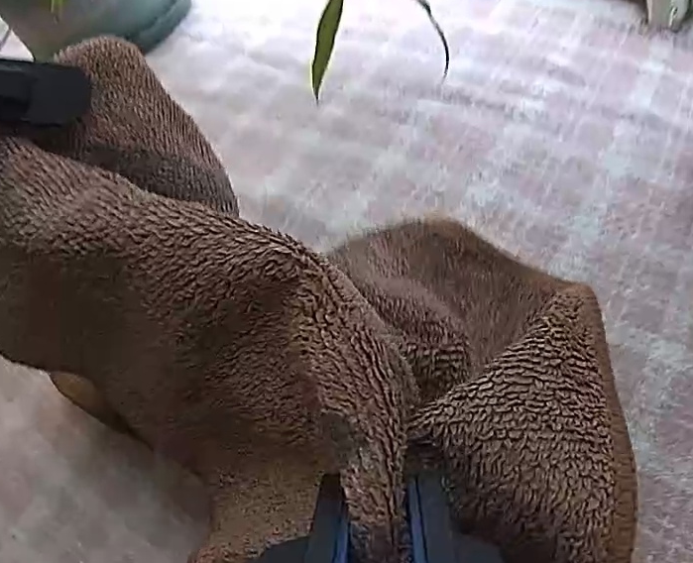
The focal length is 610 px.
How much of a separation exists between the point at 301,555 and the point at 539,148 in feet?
0.742

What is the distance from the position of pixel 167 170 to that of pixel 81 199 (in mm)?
38

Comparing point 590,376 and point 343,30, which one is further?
point 343,30

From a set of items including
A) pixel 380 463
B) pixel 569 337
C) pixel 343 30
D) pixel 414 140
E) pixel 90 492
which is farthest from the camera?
pixel 343 30

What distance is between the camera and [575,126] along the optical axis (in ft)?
0.884

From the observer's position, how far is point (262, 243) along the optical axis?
0.130 m

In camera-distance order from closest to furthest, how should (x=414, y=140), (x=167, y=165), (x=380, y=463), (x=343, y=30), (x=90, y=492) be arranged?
1. (x=380, y=463)
2. (x=167, y=165)
3. (x=90, y=492)
4. (x=414, y=140)
5. (x=343, y=30)

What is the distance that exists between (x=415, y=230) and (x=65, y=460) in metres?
0.177

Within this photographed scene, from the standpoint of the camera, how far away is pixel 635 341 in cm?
20.2

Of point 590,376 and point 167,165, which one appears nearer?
point 590,376

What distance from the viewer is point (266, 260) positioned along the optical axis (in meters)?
0.127

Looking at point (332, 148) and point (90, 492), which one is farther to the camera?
point (332, 148)

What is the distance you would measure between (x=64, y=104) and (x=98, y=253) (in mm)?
57

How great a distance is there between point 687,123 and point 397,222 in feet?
0.492

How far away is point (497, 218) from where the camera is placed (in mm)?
250

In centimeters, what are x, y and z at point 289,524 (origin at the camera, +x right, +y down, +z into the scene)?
(-1.3, 5.4, 13.0)

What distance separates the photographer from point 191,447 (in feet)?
0.505

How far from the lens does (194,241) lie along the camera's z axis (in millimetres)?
133

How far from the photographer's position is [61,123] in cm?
16.4

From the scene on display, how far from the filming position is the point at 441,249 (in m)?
0.226

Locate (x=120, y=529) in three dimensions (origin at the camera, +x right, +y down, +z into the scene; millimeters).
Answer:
(-90, 95, 213)

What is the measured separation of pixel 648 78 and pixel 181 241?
258mm

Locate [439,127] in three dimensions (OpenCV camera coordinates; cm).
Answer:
(4.5, -7.6, 29.0)
